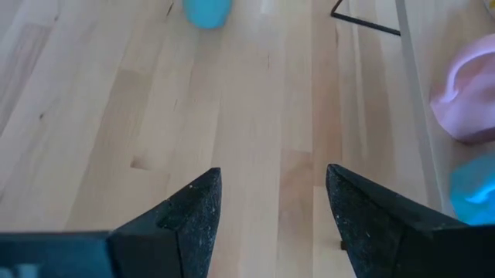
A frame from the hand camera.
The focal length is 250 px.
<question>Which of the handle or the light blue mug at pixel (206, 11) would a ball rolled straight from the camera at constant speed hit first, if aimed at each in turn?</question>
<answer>The handle</answer>
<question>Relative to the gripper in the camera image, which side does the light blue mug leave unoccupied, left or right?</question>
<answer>Right</answer>
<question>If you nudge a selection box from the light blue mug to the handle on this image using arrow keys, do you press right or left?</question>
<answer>Right</answer>
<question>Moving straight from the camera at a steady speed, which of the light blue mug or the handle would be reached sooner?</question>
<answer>The handle</answer>
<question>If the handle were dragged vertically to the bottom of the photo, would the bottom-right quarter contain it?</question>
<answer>Yes</answer>
